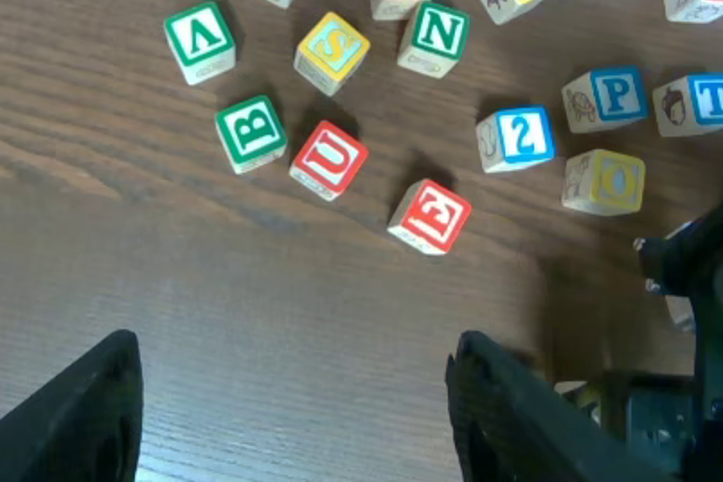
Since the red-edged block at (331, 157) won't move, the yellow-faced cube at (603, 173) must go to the left in the image to meet it.
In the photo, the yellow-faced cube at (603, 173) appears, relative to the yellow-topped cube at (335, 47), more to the right.
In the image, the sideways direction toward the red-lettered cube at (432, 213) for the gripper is right.
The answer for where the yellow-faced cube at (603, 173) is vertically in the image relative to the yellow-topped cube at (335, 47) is down.
